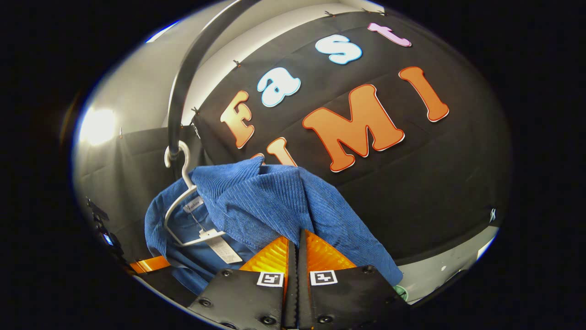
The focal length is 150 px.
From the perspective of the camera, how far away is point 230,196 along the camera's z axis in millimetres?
133

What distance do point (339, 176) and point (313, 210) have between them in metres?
0.552

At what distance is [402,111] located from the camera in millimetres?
462

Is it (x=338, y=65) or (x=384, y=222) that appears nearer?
(x=338, y=65)

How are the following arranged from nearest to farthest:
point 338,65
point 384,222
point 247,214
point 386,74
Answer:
point 247,214 < point 386,74 < point 338,65 < point 384,222

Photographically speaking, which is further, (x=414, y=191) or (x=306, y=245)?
(x=414, y=191)

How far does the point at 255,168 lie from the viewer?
0.524ft

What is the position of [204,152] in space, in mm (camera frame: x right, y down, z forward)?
(-729, -145, 1020)

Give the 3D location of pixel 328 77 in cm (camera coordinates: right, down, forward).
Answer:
(16.0, -48.2, 54.4)

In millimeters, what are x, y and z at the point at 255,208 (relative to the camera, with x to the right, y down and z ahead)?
(-36, 41, 127)

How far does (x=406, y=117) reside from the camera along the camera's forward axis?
0.463 m

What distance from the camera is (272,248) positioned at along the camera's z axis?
9.9 centimetres

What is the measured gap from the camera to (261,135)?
76.9 centimetres

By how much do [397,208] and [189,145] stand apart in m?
1.487

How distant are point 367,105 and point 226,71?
100.4 cm

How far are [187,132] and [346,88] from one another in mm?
1232

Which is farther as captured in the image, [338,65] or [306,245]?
[338,65]

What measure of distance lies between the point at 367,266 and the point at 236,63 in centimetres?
122.8

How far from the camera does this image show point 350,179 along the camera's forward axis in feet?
2.127

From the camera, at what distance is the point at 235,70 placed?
0.746 meters

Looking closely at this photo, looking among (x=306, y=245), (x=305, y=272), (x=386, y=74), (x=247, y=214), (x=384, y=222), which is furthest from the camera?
(x=384, y=222)

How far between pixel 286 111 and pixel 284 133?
128 millimetres

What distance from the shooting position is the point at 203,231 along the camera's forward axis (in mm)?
197
